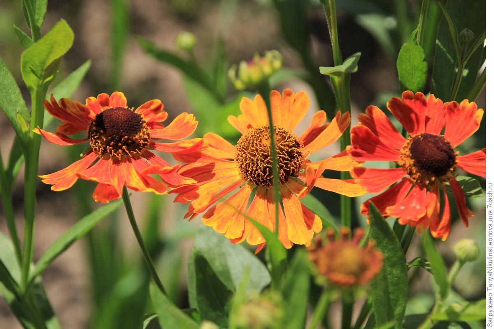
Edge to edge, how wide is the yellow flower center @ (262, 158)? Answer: 0.8 inches.
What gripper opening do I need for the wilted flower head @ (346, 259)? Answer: 0.7 inches.
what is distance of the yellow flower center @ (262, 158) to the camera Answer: 10.4 inches.
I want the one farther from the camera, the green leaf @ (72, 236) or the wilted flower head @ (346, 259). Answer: The green leaf.
